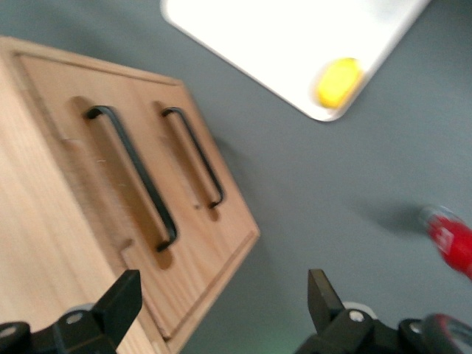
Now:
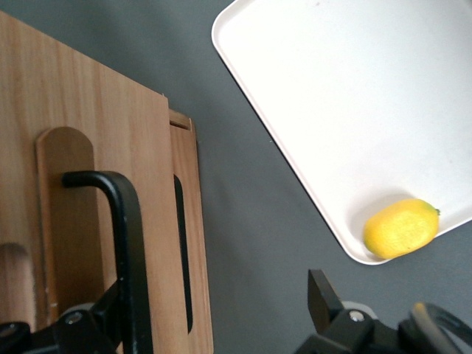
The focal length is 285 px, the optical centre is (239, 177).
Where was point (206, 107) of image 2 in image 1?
[184, 65]
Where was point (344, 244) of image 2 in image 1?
[312, 114]
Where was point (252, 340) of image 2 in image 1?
[280, 211]
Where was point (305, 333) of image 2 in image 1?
[312, 189]
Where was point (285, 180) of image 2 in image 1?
[255, 90]
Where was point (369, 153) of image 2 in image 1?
[302, 43]
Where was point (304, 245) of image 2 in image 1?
[286, 128]
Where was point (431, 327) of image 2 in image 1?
on the gripper
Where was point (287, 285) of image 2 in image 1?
[286, 161]
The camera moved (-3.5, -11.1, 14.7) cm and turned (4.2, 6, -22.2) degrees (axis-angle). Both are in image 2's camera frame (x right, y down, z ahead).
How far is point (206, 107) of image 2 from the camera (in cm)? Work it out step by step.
Match in image 1: (184, 65)
Lens distortion: small
Corrected for the turn = (184, 65) rotated by (-4.2, -6, 22.2) degrees = (198, 68)
Parallax in y = 68 - 107 = -39 px
Pixels from centre = 68 - 177 = -109 px
Depth = (focal length · move down - pixels from centre · move ahead) / parallax = (285 · (-11.1) - (-109) · 14.7) / (-39) = (-3163.5 - (-1602.3)) / (-39) = -1561.2 / (-39) = 40.0 cm
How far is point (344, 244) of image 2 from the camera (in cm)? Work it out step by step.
Match in image 1: (312, 114)
Lens distortion: small
Corrected for the turn = (312, 114) rotated by (-4.2, -6, 22.2) degrees = (295, 162)
Parallax in y = 162 - 244 = -82 px
Pixels from centre = 162 - 177 = -15 px
Depth = (focal length · move down - pixels from centre · move ahead) / parallax = (285 · (-11.1) - (-15) · 14.7) / (-82) = (-3163.5 - (-220.5)) / (-82) = -2943 / (-82) = 35.9 cm
